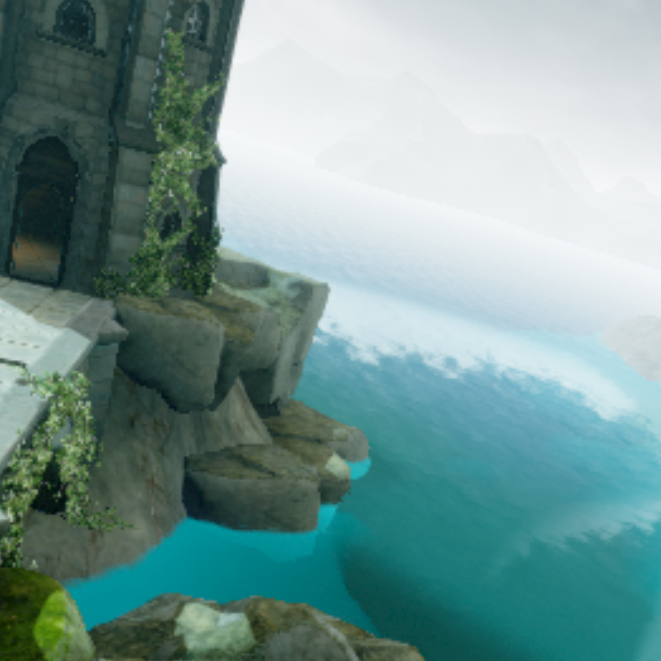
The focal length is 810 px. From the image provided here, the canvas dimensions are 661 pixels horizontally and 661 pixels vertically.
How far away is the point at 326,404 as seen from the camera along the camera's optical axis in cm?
5823

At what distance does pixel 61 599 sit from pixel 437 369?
58.1 metres

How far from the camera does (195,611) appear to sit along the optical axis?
49.0 feet

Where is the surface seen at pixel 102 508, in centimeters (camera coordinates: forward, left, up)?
(1952, 518, -426)

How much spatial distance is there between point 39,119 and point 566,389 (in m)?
48.9

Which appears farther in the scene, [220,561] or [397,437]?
[397,437]

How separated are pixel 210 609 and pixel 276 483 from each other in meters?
6.99

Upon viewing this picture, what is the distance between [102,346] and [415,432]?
39.8 m

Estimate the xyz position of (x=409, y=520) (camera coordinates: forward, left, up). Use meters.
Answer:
(39.28, -4.05, -9.61)

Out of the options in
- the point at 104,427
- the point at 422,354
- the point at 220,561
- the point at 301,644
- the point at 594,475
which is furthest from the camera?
the point at 422,354

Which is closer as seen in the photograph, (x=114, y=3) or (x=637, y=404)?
(x=114, y=3)

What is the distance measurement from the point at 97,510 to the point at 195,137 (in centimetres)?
1012

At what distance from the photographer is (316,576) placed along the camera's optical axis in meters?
24.7

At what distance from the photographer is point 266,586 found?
74.4 feet

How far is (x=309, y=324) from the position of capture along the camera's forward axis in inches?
1189

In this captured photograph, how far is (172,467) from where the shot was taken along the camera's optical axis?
22.0 metres

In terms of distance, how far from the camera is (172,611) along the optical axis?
14.8m

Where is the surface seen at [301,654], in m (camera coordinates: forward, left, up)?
(14.05, 0.48, -5.79)

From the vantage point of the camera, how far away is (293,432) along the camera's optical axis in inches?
1063

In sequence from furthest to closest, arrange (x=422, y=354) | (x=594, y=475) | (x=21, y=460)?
(x=422, y=354) → (x=594, y=475) → (x=21, y=460)

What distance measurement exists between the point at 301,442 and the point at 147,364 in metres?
7.27

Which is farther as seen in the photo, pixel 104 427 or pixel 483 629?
pixel 483 629

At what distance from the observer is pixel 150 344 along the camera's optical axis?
20.7 metres
